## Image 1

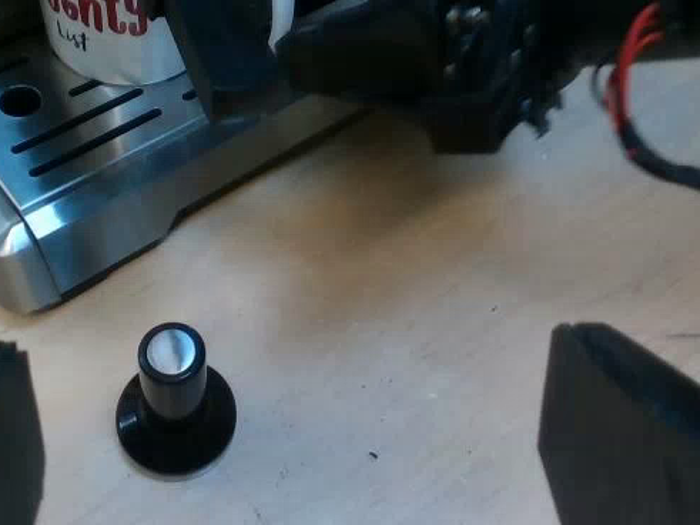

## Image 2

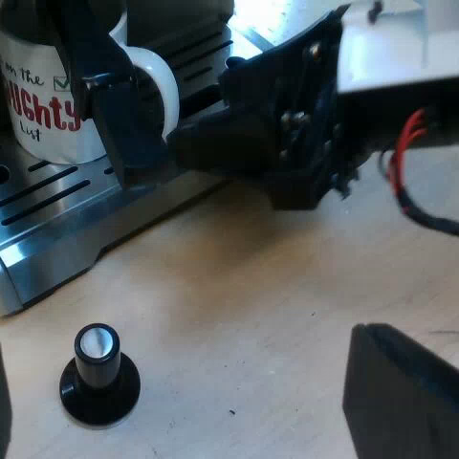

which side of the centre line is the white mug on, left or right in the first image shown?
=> Left
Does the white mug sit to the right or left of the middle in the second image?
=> Left
